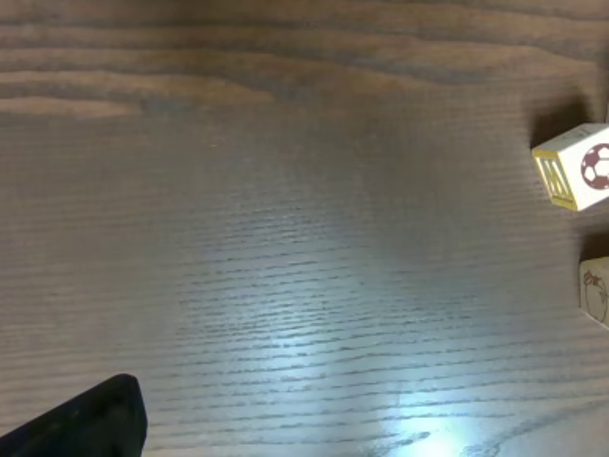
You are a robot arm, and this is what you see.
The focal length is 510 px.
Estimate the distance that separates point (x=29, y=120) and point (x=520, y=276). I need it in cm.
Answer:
~24.6 centimeters
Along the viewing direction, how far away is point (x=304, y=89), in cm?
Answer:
~24.0 centimeters
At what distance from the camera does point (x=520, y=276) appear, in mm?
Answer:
~255 millimeters
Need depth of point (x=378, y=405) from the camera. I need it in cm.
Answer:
~27.0 centimeters
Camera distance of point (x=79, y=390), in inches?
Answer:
~10.6 inches
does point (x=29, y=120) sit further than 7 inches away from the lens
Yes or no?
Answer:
yes
